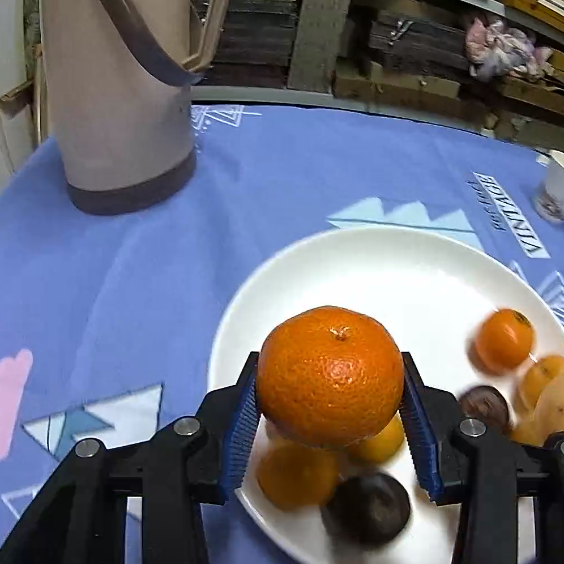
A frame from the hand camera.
<question>Which side of the frame, left or right, is free of the tall beige thermos?</question>
<answer>right</answer>
<question>Claim one: the tall beige thermos sits left of the large orange mandarin @ (x=330, y=374). Claim two: the tall beige thermos sits right of the large orange mandarin @ (x=330, y=374). Which claim is false, the second claim or the first claim?</question>
<answer>the second claim</answer>
<question>Moving at the same steady speed straight from the camera, which could the gripper reach first, the large orange mandarin @ (x=330, y=374) or the tall beige thermos?</question>
<answer>the large orange mandarin</answer>
<question>With the gripper at the image centre, which of its sides is less likely to bump the white plate @ (x=387, y=272), right or left?</question>
<answer>left</answer>
<question>Reading the image from its top edge downward, does the large orange mandarin @ (x=330, y=374) come before the tall beige thermos?</question>
<answer>no</answer>
<question>With a gradient filter shading the upper part of the frame, which of the tall beige thermos or the large orange mandarin @ (x=330, y=374) receives heavier shading?</question>
<answer>the tall beige thermos</answer>
